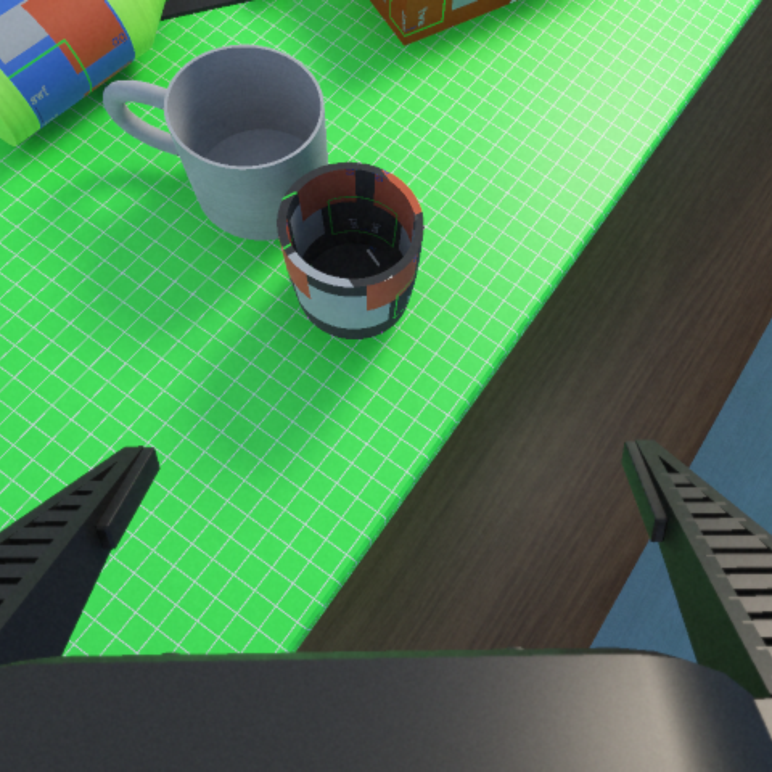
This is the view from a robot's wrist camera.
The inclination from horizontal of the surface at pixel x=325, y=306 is 88 degrees.
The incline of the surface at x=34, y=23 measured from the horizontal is 29 degrees.
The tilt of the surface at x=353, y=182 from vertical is 0 degrees.
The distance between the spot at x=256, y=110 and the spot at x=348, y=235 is 3.5 inches.
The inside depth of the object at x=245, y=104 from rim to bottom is 2.2 inches.
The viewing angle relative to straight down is 20 degrees.
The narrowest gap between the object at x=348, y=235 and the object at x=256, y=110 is 0.5 inches.
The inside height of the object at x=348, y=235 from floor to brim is 2.3 inches.
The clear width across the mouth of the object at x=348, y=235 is 2.2 inches.
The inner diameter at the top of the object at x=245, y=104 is 2.8 inches.
